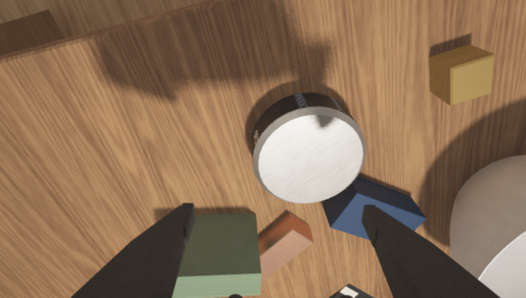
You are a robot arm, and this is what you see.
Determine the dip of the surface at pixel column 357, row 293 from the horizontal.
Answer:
8 deg.
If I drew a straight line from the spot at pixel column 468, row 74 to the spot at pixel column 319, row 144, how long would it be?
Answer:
109 millimeters.
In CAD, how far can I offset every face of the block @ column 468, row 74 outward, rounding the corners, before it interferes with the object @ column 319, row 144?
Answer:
63 millimeters.
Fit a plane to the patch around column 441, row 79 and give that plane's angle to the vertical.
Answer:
0 deg.
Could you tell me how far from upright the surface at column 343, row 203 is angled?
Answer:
0 deg.
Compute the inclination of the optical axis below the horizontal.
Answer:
58 deg.
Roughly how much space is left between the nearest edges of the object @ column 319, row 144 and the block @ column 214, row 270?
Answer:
45 millimeters.
